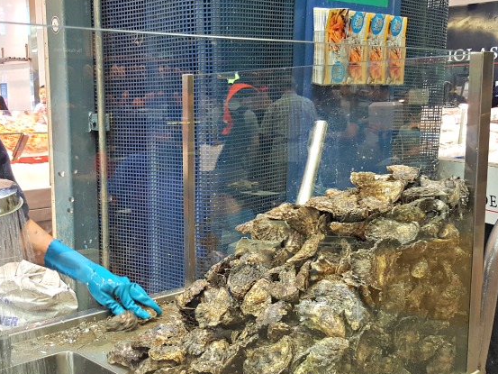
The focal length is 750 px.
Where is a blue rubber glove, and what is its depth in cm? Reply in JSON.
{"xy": [100, 281], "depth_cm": 160.8}
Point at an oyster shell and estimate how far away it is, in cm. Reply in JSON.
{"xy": [266, 229], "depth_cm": 148.6}
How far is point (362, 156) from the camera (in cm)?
159.9
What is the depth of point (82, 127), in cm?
146.9
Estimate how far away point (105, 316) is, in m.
1.640
